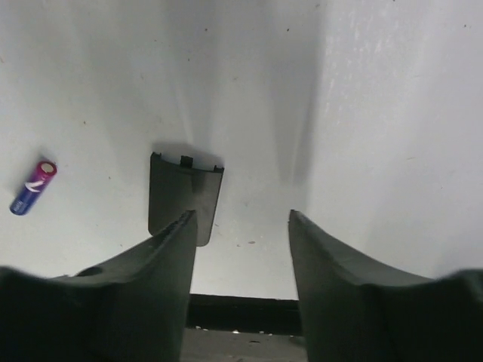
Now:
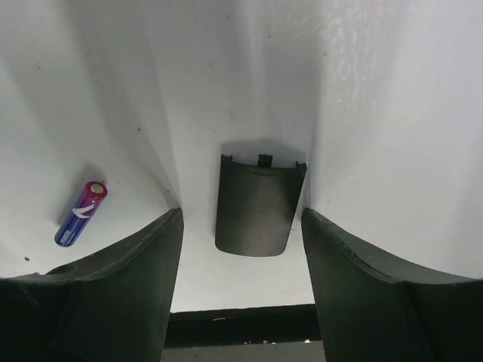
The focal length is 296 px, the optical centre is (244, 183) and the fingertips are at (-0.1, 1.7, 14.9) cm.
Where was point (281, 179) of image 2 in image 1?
[202, 180]
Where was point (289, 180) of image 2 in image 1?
[209, 181]
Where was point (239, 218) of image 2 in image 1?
[169, 210]
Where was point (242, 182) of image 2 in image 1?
[170, 178]
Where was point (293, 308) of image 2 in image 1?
[226, 300]
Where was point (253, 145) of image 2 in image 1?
[177, 147]
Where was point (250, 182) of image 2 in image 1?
[177, 179]
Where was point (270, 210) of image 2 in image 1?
[195, 206]
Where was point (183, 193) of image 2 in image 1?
[122, 181]
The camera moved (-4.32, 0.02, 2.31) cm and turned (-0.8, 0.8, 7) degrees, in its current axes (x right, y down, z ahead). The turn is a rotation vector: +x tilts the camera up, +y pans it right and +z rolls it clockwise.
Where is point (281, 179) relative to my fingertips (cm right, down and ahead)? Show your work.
Same point in image 1: (202, 180)
Lens distortion: small
Without the rotation = (202, 180) rotated by (0.8, -0.8, -7) degrees = (197, 181)
Disparity in x = 197 − 281 = -84 px
Pixels from centre = 197 − 244 = -47 px
Depth = (focal length × move right − pixels from centre × move ahead) ÷ disparity = (296 × (-4.32) − (-47) × 2.31) ÷ (-84) = (-1278.72 − (-108.57)) ÷ (-84) = -1170.15 ÷ (-84) = 13.9 cm
Right of the camera = (x − centre x) × depth ÷ focal length = (281 − 244) × 13.9 ÷ 296 = 1.7 cm
Down from the camera = (y − centre y) × depth ÷ focal length = (179 − 183) × 13.9 ÷ 296 = -0.2 cm
Offset = (right, down, depth) − fingertips = (1.7, -0.2, 13.9) − (-0.1, 1.7, 14.9) = (1.8, -1.9, -1.0) cm
Would the fingertips close on that exact spot? no
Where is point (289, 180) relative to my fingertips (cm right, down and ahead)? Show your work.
Same point in image 1: (209, 181)
Lens distortion: small
Without the rotation = (209, 181) rotated by (0.8, -0.8, -7) degrees = (205, 181)
Disparity in x = 205 − 289 = -84 px
Pixels from centre = 205 − 244 = -39 px
Depth = (focal length × move right − pixels from centre × move ahead) ÷ disparity = (296 × (-4.32) − (-39) × 2.31) ÷ (-84) = (-1278.72 − (-90.09)) ÷ (-84) = -1188.63 ÷ (-84) = 14.2 cm
Right of the camera = (x − centre x) × depth ÷ focal length = (289 − 244) × 14.2 ÷ 296 = 2.2 cm
Down from the camera = (y − centre y) × depth ÷ focal length = (180 − 183) × 14.2 ÷ 296 = -0.1 cm
Offset = (right, down, depth) − fingertips = (2.2, -0.1, 14.2) − (-0.1, 1.7, 14.9) = (2.3, -1.8, -0.7) cm
Would the fingertips close on that exact spot? maybe
